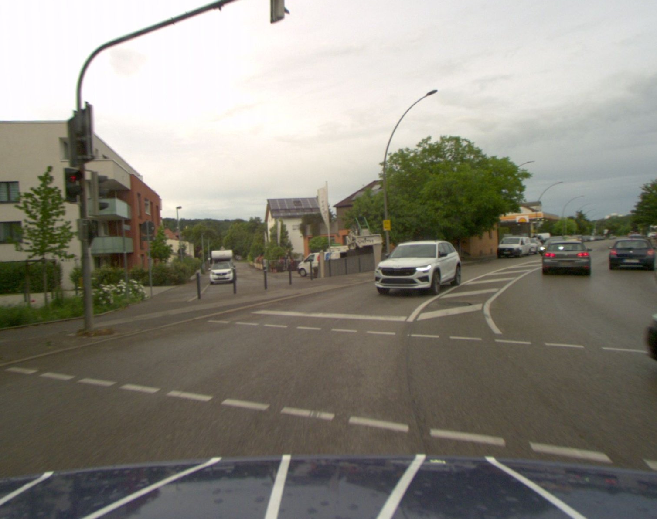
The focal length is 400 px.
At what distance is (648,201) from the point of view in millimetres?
45206

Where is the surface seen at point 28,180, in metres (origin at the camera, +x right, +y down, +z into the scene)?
(-21.51, -5.67, 26.14)

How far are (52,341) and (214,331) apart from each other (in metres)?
3.05

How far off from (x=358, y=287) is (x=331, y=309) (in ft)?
17.4

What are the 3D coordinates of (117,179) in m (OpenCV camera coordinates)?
(-15.91, -6.01, 28.18)

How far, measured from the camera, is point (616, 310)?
10412 millimetres

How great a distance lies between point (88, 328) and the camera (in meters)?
8.28

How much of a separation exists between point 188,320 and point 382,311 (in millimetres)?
4869

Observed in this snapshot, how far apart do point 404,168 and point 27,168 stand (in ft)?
92.6

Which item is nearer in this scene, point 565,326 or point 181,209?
point 565,326

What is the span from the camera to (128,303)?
1170 cm

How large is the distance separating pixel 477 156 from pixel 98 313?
30.0 m

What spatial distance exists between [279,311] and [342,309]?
5.49 ft

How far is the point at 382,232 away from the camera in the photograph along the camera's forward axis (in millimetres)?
28532

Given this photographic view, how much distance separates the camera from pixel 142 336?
761 centimetres

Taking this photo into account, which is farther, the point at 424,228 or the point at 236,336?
the point at 424,228

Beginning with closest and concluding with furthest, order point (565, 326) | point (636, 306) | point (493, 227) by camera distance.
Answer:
point (565, 326), point (636, 306), point (493, 227)

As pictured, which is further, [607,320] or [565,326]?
[607,320]

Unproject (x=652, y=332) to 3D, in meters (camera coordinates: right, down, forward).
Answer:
(5.96, 1.35, 8.10)

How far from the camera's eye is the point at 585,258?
55.5 feet

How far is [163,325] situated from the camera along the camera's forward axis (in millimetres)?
8533

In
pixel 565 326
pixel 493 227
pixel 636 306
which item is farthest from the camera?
pixel 493 227

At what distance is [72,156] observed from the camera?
6.89 m
